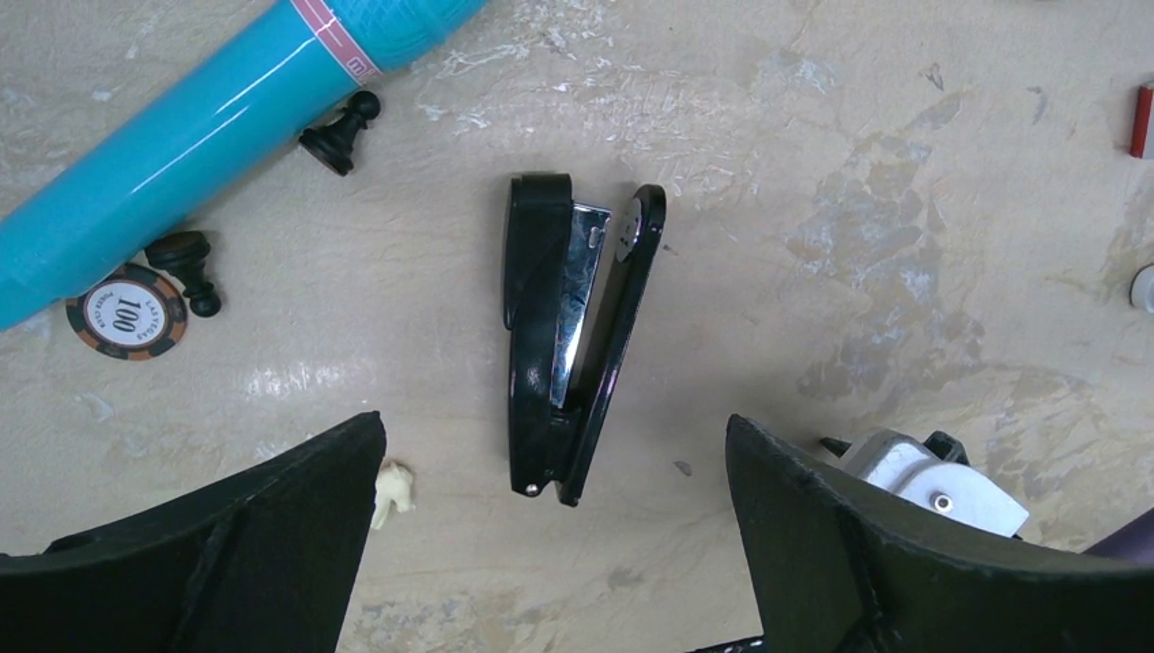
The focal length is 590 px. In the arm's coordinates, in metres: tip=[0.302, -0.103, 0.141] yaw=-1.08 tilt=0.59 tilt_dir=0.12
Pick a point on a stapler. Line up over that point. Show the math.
Stapler: pixel (558, 238)
Where the gripper would land: (504, 318)
Offset right in the image ≈ 0.022 m
Offset up in the image ≈ 0.033 m
Image right, in the arm's axes = (cos(yaw), sin(yaw)) = (cos(-1.08), sin(-1.08)) = (0.471, -0.882)
Image up, in the arm's axes = (-sin(yaw), cos(yaw)) = (0.882, 0.471)
Move = offset right * image right + offset up * image up = 0.022 * (0.471, -0.882) + 0.033 * (0.882, 0.471) = (0.039, -0.004) m
New position = tip + move = (0.302, -0.103) + (0.039, -0.004) = (0.341, -0.107) m
Distance to move = sqrt(0.039^2 + (-0.004)^2) = 0.039 m
Lined up to begin with (within 0.02 m)? 0.039 >= 0.02, so no
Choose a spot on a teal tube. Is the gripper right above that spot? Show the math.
Teal tube: pixel (274, 80)
Where the gripper would land: (504, 318)
Offset right in the image ≈ -0.074 m
Offset up in the image ≈ 0.088 m
Image right, in the arm's axes = (cos(yaw), sin(yaw)) = (cos(-1.08), sin(-1.08)) = (0.471, -0.882)
Image up, in the arm's axes = (-sin(yaw), cos(yaw)) = (0.882, 0.471)
Move = offset right * image right + offset up * image up = -0.074 * (0.471, -0.882) + 0.088 * (0.882, 0.471) = (0.043, 0.107) m
New position = tip + move = (0.302, -0.103) + (0.043, 0.107) = (0.345, 0.004) m
Distance to move = sqrt(0.043^2 + 0.107^2) = 0.115 m
Lined up (within 0.02 m)? 0.115 >= 0.02, so no
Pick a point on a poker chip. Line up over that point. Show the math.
Poker chip: pixel (129, 313)
Where the gripper would land: (504, 318)
Offset right in the image ≈ -0.146 m
Offset up in the image ≈ 0.004 m
Image right, in the arm's axes = (cos(yaw), sin(yaw)) = (cos(-1.08), sin(-1.08)) = (0.471, -0.882)
Image up, in the arm's axes = (-sin(yaw), cos(yaw)) = (0.882, 0.471)
Move = offset right * image right + offset up * image up = -0.146 * (0.471, -0.882) + 0.004 * (0.882, 0.471) = (-0.065, 0.131) m
New position = tip + move = (0.302, -0.103) + (-0.065, 0.131) = (0.237, 0.028) m
Distance to move = sqrt((-0.065)^2 + 0.131^2) = 0.146 m
Lined up to begin with (within 0.02 m)? 0.146 >= 0.02, so no
